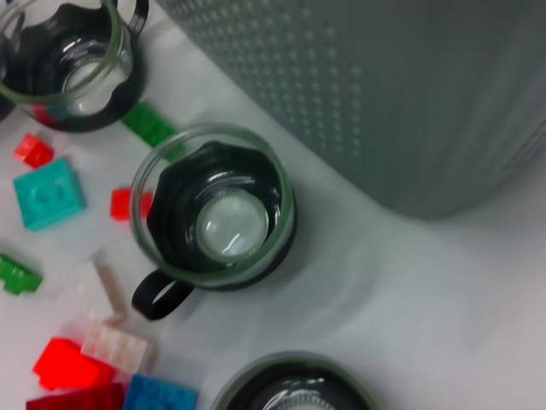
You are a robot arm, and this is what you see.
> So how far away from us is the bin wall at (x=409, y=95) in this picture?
The range from the camera to the bin wall at (x=409, y=95) is 15.1 cm.
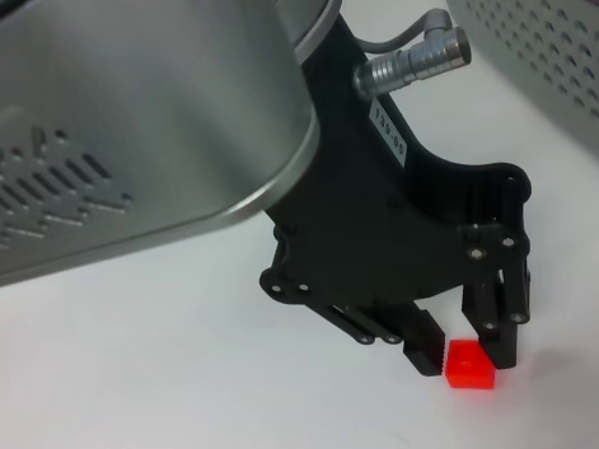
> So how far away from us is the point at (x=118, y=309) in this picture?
The range from the camera to the point at (x=118, y=309) is 39.0 cm.
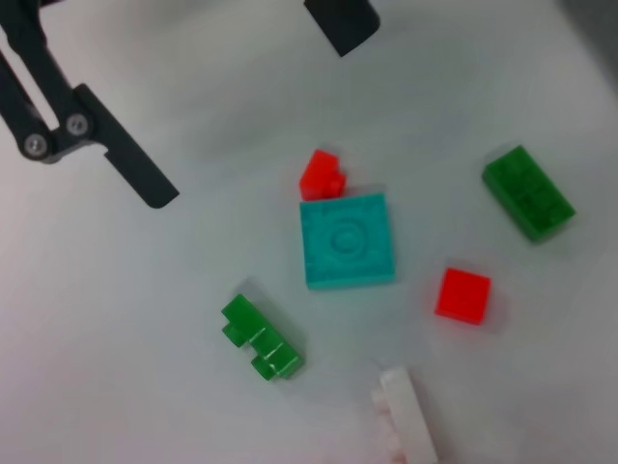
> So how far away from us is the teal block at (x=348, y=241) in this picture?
The range from the camera to the teal block at (x=348, y=241) is 21.2 cm.
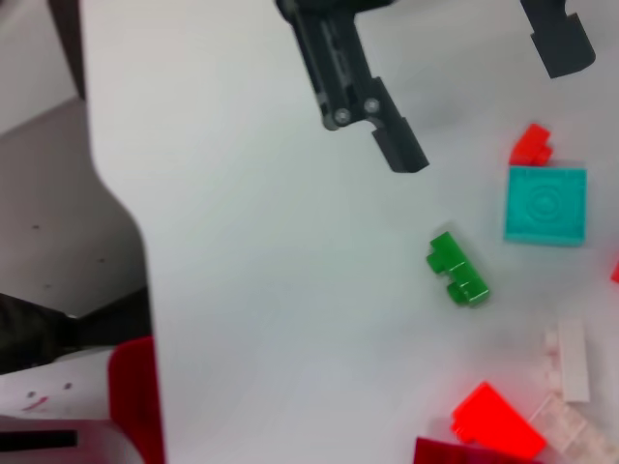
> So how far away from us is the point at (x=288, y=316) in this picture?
The range from the camera to the point at (x=288, y=316) is 26.3 cm.
